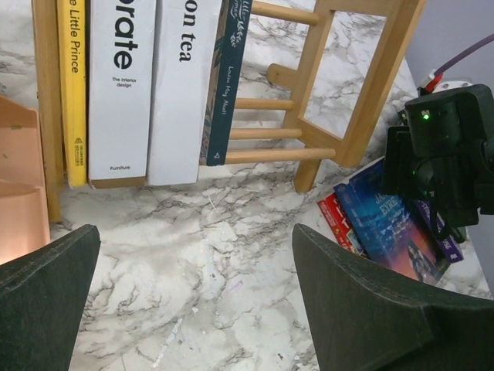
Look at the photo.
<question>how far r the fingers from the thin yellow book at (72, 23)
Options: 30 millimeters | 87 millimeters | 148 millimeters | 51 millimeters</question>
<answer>148 millimeters</answer>
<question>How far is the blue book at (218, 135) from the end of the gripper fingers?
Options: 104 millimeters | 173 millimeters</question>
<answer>173 millimeters</answer>
